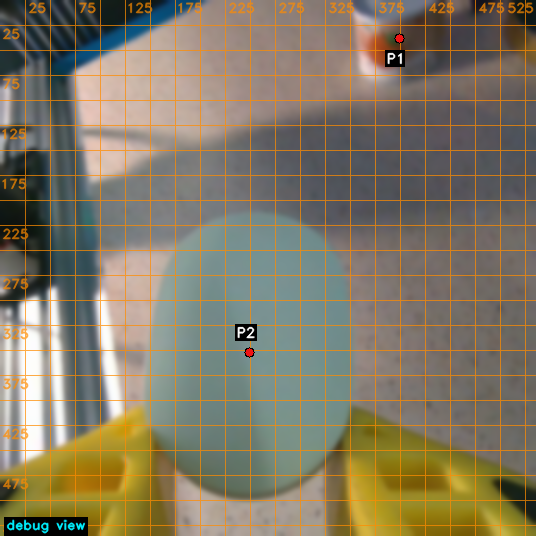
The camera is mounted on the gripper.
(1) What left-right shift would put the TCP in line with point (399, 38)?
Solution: For point (399, 38): 0.12 metres to the right.
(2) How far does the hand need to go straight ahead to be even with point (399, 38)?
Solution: Point (399, 38) is 0.33 metres ahead.
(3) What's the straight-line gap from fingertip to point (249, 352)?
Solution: The fingertips are 0.02 metres from point (249, 352).
